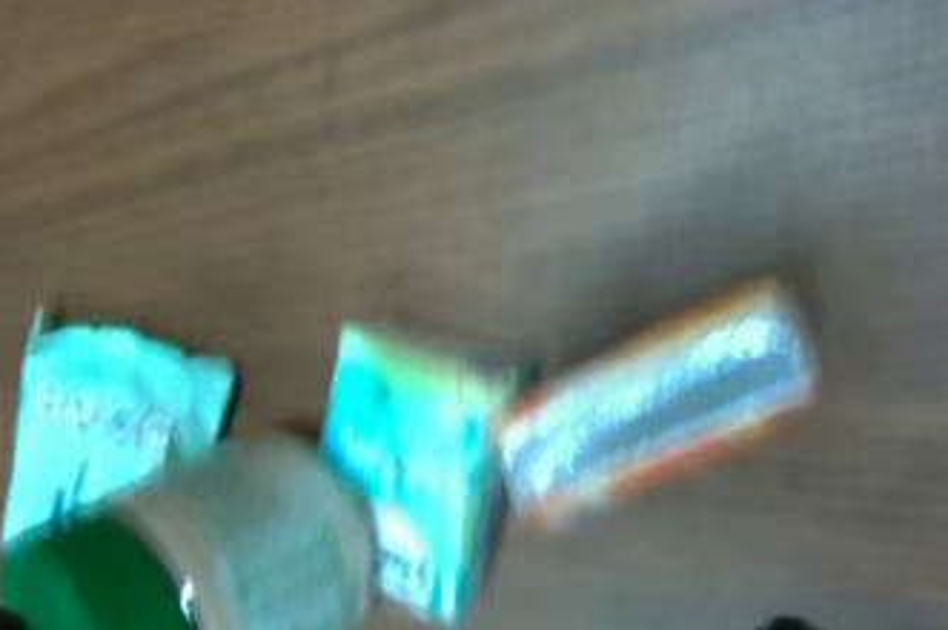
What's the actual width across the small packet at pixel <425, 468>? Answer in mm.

roughly 50 millimeters

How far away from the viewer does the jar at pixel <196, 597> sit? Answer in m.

roughly 0.224 meters

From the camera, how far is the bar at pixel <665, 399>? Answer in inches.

roughly 8.3 inches

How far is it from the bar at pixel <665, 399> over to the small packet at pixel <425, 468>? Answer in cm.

roughly 7.0 centimeters

